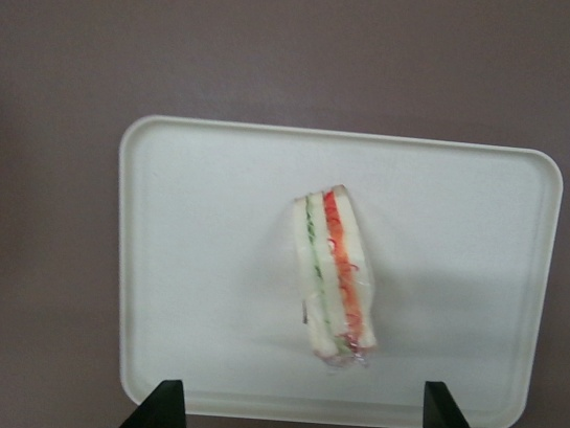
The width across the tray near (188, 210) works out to 0.269 m.
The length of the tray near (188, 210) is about 0.388 m.
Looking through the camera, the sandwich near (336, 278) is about 0.302 m away.
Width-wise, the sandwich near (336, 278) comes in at 0.056 m.
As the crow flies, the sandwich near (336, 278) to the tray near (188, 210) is 0.152 m.
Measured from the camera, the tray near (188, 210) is 0.357 m away.
